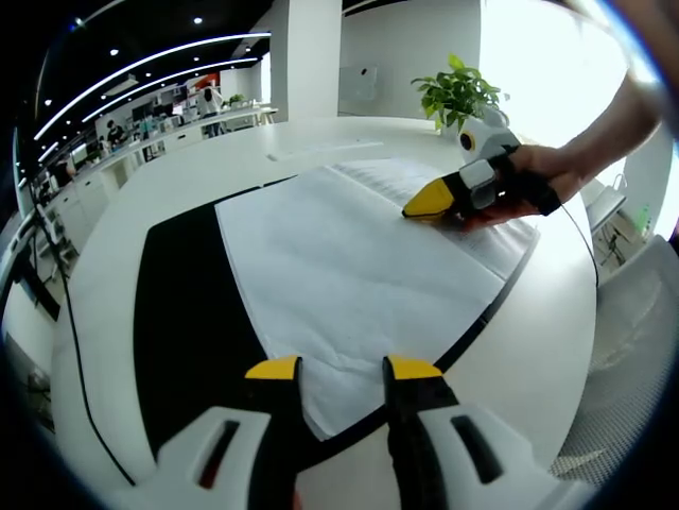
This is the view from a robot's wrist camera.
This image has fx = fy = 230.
(1) For this image, determine the depth of the point at (237,418). Tell me briefly.
Solution: Roughly 54 millimetres from the viewpoint.
(2) the point at (369,444) or the point at (491,308) nearer to camera
Tell me briefly.
Solution: Going with the point at (369,444).
(3) Need the closer of the point at (334,135) and the point at (373,401) to the camera. Answer in a sentence.
Solution: The point at (373,401) is the nearer one.
(4) What distance separates the point at (314,194) from the point at (366,329)? Tell me briefly.
Solution: Best guess: 190 millimetres.
(5) From the camera's viewpoint, is the point at (366,329) closer in than the point at (314,194)? (yes/no)
Solution: Yes
(6) how far between the point at (369,444) and the point at (373,401)
Tell me briefly.
Solution: Somewhere around 27 millimetres.
